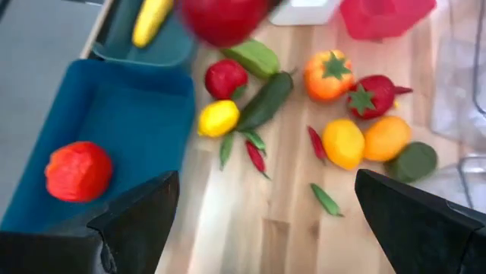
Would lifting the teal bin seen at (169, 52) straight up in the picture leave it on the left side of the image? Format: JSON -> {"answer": "yes"}
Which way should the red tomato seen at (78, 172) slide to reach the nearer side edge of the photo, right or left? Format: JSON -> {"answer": "left"}
